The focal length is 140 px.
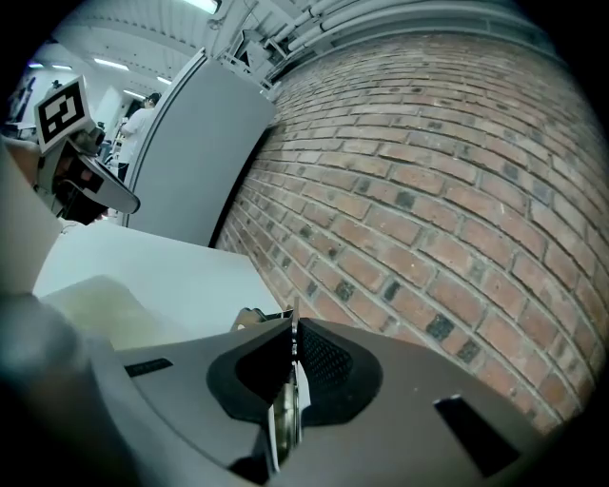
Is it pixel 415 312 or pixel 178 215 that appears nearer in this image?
pixel 415 312

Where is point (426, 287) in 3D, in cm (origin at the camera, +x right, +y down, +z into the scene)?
(22.3, 7.2, 20.4)

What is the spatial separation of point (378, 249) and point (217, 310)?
37.5 cm

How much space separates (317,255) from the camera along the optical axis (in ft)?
1.22

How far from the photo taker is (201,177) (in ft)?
2.01

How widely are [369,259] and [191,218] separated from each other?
34.57 inches

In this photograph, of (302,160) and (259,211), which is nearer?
(302,160)

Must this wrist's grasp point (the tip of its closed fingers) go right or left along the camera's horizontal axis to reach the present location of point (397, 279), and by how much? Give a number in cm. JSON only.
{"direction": "right", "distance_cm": 18.9}

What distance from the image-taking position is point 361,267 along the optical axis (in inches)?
11.55

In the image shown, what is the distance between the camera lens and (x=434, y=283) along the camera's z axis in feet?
0.65

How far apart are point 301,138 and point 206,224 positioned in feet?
2.29

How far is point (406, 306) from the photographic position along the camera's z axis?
0.22 meters

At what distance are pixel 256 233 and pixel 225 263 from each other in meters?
0.19

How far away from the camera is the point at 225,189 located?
2.396ft

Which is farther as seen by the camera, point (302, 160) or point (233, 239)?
point (233, 239)

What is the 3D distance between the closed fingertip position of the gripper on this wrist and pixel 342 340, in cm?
4.7

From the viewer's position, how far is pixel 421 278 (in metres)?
0.21

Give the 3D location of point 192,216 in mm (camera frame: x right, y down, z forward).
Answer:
(-611, -174, 684)

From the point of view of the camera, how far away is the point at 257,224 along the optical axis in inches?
23.68

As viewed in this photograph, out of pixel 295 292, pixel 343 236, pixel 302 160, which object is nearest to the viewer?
pixel 343 236

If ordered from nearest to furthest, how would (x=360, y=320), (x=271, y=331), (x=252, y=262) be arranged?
(x=271, y=331)
(x=360, y=320)
(x=252, y=262)

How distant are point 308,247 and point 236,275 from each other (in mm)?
253

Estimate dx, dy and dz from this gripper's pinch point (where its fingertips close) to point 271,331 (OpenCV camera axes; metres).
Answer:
(-0.013, 0.002, -0.022)

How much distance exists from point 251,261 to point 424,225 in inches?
22.43

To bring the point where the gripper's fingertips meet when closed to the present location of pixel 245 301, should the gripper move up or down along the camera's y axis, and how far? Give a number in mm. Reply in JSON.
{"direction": "down", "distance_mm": 93}

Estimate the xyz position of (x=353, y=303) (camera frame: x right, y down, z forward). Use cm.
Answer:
(11.1, 12.1, 28.7)

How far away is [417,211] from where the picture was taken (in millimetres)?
237
